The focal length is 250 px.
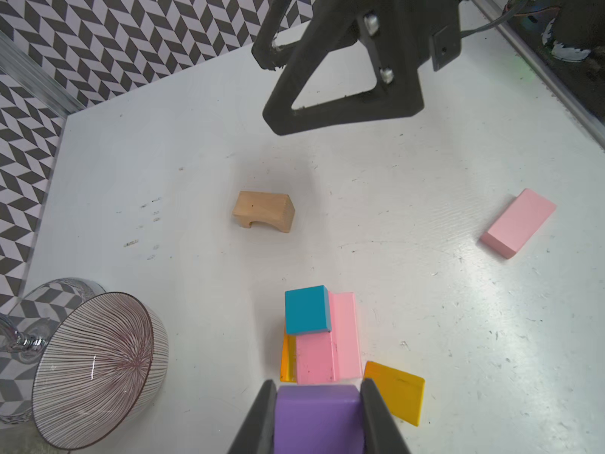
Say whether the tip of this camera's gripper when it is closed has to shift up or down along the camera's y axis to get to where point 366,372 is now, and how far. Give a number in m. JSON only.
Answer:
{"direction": "down", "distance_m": 0.059}

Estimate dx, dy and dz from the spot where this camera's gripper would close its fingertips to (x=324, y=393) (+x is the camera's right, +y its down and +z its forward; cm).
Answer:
(0.5, -0.3, -0.4)

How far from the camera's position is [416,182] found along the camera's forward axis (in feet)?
0.919

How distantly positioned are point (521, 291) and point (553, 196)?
0.100m

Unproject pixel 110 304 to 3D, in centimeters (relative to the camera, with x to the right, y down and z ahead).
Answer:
(-18.7, 7.2, 24.9)

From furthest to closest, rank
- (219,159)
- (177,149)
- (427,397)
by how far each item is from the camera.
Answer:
(177,149), (219,159), (427,397)

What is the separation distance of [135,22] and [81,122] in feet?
0.641

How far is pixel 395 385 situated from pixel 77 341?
0.293m

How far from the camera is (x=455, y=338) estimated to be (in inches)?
8.14

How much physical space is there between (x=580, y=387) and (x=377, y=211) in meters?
0.207

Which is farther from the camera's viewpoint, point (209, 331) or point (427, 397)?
point (209, 331)

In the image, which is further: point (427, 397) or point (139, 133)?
point (139, 133)

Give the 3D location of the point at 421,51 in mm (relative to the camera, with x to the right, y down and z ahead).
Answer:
(61, -83, 134)

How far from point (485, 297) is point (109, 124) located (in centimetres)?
61.0

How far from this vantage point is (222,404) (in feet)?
0.753

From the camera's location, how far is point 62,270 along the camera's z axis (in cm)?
35.6

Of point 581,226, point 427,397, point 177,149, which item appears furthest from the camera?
point 177,149

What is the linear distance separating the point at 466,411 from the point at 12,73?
0.800 metres

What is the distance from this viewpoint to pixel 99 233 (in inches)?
14.52

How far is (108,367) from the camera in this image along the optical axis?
25.3 centimetres

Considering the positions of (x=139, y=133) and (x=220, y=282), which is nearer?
(x=220, y=282)

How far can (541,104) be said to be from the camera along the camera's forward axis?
28.4cm

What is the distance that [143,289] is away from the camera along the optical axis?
0.309 metres

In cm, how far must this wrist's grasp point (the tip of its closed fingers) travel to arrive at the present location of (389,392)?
12.7

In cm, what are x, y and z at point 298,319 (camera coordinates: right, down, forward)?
(-0.2, 6.1, 17.3)

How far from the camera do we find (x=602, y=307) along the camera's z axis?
0.190 m

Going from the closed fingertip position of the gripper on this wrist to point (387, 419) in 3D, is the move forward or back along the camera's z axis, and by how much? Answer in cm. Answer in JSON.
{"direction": "back", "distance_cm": 2.1}
